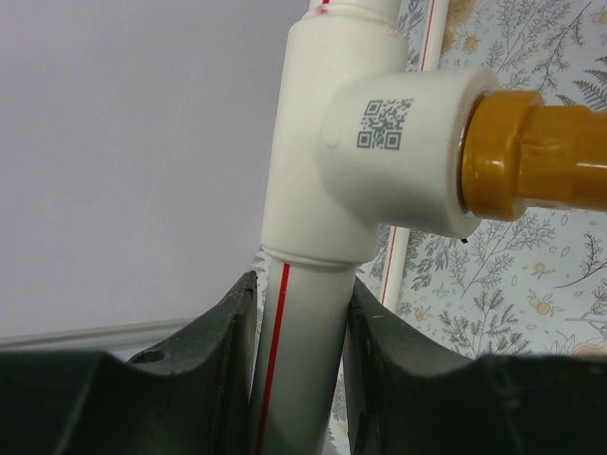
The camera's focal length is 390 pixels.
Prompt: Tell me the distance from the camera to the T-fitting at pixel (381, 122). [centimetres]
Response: 9.0

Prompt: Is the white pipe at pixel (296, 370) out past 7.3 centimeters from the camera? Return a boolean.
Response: true

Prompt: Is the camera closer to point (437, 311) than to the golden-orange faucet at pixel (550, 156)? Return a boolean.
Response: false

